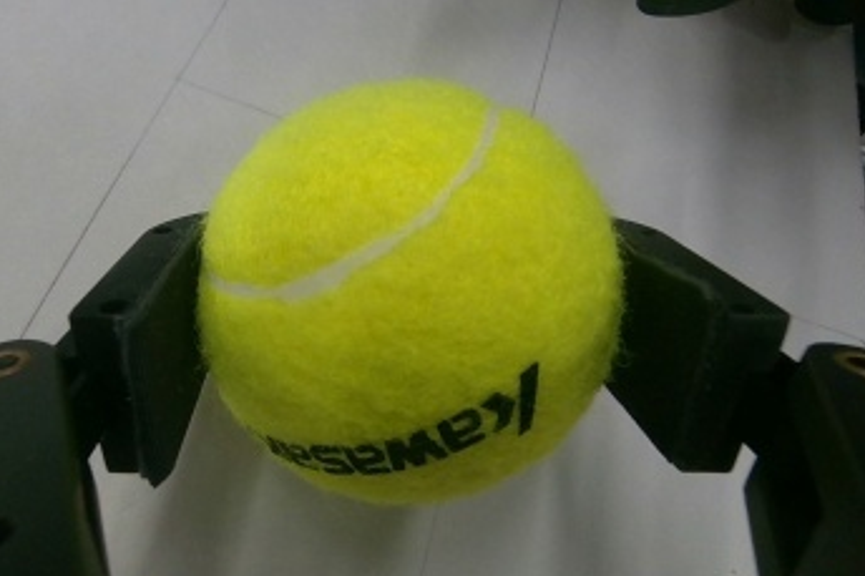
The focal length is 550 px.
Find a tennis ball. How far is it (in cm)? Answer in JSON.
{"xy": [411, 275], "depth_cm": 5.8}
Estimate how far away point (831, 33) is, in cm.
19.9
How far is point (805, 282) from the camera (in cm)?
15.5
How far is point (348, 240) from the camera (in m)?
0.060
